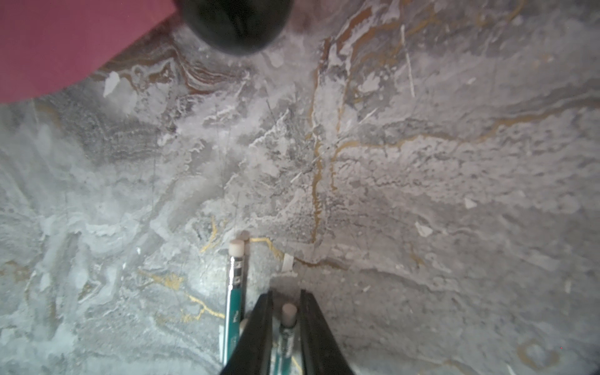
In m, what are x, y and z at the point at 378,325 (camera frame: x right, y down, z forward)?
(0.041, 0.058, 0.093)

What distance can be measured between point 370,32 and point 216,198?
0.10 m

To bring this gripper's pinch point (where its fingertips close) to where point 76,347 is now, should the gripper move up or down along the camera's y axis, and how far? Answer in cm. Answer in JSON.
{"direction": "down", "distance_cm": 3.8}

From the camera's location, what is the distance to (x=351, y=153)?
90mm

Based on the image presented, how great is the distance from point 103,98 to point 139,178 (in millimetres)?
43

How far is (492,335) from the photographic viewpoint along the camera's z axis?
86mm

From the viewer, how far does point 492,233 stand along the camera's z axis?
0.274 ft

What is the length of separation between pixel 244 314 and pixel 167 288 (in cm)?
4.3

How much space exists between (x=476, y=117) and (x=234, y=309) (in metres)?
0.13

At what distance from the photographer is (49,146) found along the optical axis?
0.377ft

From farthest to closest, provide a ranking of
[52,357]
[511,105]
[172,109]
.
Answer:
[52,357] > [172,109] > [511,105]

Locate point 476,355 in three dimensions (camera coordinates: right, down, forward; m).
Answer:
(0.079, 0.066, 0.088)

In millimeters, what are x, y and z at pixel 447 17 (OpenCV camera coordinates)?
(62, -60, 81)

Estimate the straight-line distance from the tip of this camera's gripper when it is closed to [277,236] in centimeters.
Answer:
2.9

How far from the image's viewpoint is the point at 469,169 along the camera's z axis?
0.273 feet

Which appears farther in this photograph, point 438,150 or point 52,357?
point 52,357

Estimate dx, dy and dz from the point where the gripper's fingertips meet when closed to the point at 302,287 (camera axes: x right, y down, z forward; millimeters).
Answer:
(6, -7, 2)

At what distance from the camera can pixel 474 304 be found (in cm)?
8.6

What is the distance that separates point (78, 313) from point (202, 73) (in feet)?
0.47

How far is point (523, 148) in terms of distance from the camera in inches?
3.15

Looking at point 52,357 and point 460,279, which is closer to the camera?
point 460,279

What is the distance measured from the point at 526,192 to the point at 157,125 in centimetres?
16.1

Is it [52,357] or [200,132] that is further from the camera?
[52,357]

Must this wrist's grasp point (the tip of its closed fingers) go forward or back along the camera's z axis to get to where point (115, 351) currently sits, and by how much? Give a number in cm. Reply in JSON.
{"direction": "forward", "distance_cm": 2.2}

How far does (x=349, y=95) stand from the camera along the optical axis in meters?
0.09

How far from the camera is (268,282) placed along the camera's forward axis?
100 mm

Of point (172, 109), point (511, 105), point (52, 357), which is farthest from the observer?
point (52, 357)
